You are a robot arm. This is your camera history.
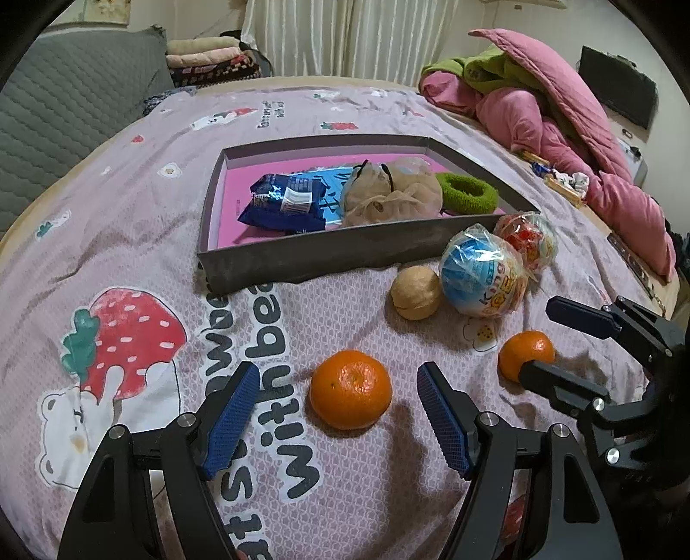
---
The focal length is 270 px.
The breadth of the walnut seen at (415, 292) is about 31 mm.
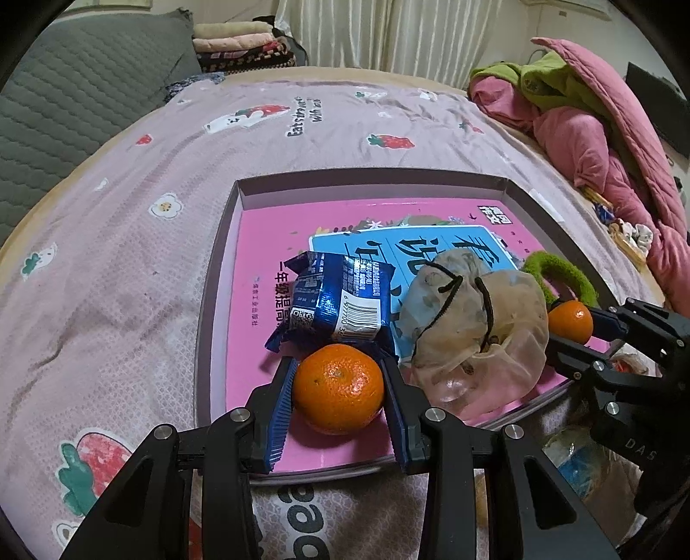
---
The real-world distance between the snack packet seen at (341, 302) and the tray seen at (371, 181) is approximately 156 mm.
